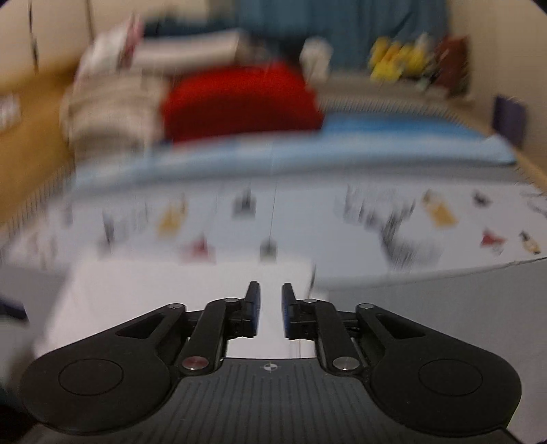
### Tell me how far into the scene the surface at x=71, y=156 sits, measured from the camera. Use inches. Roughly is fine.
38 in from the camera.

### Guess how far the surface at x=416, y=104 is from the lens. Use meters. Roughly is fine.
Around 1.14 m.

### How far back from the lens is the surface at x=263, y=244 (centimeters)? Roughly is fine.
I'd estimate 48 cm.

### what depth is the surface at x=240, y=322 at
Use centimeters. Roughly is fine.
Roughly 9 cm.

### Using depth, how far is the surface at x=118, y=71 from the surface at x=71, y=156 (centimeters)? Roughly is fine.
approx 52 cm

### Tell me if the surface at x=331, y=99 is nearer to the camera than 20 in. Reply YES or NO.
NO

